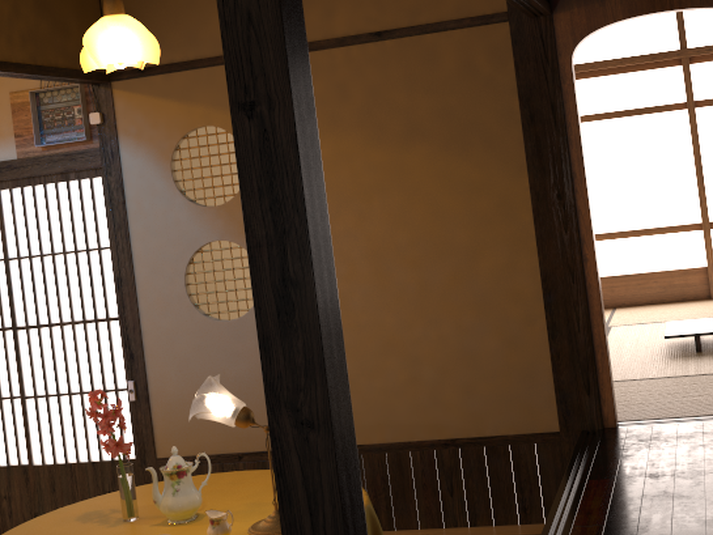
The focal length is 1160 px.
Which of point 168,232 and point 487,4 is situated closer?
point 487,4

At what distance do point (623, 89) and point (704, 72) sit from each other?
3.14ft

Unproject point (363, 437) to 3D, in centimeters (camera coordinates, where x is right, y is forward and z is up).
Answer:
(4, 596, -85)

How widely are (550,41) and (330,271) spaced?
3.86 metres

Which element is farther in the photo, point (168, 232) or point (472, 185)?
point (168, 232)

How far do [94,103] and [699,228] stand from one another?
5.34m

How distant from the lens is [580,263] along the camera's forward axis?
18.2ft

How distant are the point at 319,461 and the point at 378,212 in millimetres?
4017

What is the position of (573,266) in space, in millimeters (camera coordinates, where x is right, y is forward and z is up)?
(1044, 5551, 6)

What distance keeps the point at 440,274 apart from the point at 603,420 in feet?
3.46

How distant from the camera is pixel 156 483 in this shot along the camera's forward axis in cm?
403

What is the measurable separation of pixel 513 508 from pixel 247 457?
1392 mm

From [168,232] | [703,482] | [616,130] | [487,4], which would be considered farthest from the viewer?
[616,130]

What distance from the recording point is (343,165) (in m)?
5.83

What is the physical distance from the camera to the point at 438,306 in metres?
5.77

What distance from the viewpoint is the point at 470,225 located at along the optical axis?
224 inches

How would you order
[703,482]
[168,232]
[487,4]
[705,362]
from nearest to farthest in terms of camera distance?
[703,482] < [487,4] < [168,232] < [705,362]

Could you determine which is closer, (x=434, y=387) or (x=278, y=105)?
(x=278, y=105)

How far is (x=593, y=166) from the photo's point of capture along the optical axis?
13630 mm

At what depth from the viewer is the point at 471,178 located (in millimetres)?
5650

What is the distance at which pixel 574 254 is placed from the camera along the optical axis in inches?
218

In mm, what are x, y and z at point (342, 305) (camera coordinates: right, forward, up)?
(-71, 5911, -189)

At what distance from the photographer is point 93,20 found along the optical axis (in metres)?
6.04
